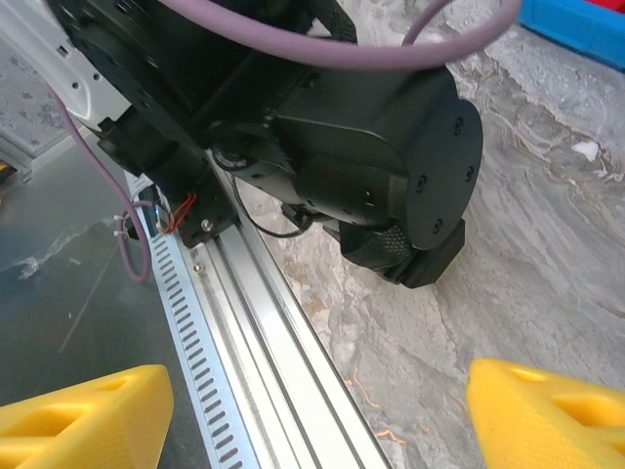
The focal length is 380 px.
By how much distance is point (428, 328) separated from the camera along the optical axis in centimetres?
30.9

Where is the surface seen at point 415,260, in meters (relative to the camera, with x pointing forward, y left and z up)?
(0.259, -0.069, -0.017)

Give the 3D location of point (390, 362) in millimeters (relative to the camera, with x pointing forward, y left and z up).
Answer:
(306, -61, -103)

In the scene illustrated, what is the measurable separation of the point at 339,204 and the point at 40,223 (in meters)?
0.597

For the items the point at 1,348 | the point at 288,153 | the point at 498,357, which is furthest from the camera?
the point at 1,348

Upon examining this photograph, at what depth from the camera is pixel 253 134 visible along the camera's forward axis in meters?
0.152

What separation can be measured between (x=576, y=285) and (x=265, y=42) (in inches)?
11.53

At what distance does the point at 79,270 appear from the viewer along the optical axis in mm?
489

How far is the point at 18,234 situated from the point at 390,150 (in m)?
0.661

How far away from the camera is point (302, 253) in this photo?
38.5cm

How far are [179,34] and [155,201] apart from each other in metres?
0.405

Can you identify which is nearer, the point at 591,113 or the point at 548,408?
the point at 548,408

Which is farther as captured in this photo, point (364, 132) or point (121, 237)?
point (121, 237)

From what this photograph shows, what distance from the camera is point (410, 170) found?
0.120m

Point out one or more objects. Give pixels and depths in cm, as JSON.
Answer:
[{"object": "blue tray", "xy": [576, 20], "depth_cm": 34.4}]

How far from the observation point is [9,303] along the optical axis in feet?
1.660

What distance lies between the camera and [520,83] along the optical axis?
0.393 meters

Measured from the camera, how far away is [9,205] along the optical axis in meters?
0.625
